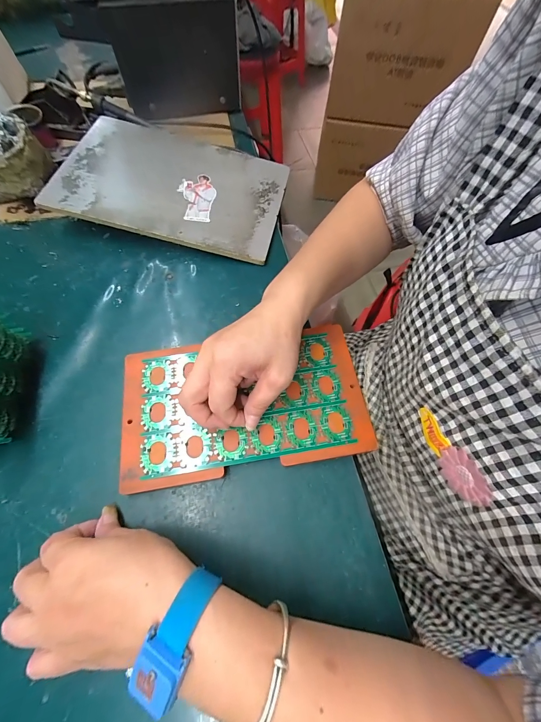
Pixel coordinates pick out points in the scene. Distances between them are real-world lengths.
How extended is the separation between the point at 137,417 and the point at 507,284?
308mm

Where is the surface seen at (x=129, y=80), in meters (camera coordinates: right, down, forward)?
(-0.228, -0.452, 0.465)

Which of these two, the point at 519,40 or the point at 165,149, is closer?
the point at 519,40

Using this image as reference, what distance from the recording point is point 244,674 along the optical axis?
0.156 meters

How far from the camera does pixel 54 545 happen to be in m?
0.201

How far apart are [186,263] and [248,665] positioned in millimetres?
390

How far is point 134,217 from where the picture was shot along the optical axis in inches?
14.78

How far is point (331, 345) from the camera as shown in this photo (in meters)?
0.318

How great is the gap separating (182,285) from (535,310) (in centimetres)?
34.2

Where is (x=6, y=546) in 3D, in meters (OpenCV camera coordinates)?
(-0.230, 0.161, 0.251)

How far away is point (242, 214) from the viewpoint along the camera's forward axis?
405mm

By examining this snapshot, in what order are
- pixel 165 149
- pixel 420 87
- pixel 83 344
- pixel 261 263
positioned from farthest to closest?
pixel 420 87, pixel 165 149, pixel 261 263, pixel 83 344

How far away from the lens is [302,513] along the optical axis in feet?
0.853

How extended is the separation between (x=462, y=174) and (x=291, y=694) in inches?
13.89

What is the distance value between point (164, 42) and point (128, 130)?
136 millimetres

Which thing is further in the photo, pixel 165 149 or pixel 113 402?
pixel 165 149

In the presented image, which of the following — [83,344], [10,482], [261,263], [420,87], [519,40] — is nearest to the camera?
[519,40]

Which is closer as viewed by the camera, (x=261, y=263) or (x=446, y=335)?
(x=446, y=335)

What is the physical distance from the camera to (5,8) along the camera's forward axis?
66.1 cm

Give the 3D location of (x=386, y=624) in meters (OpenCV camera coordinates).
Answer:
(0.093, 0.211, 0.231)

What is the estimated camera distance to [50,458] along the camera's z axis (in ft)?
0.922

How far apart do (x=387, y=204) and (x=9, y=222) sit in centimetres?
51.1

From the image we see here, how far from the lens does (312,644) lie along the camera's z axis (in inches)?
6.89
